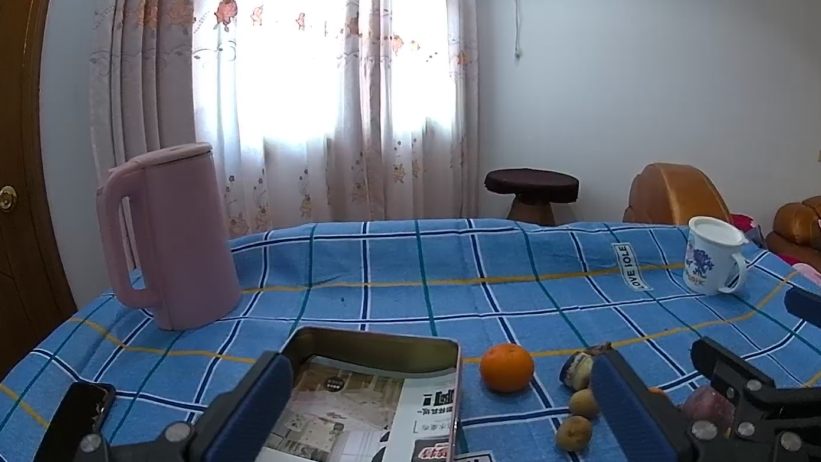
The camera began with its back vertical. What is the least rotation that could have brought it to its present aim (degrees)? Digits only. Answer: 19
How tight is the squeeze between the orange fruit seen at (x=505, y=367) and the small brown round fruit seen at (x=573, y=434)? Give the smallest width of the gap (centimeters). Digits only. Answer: 6
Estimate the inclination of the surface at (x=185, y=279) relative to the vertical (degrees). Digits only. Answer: 6
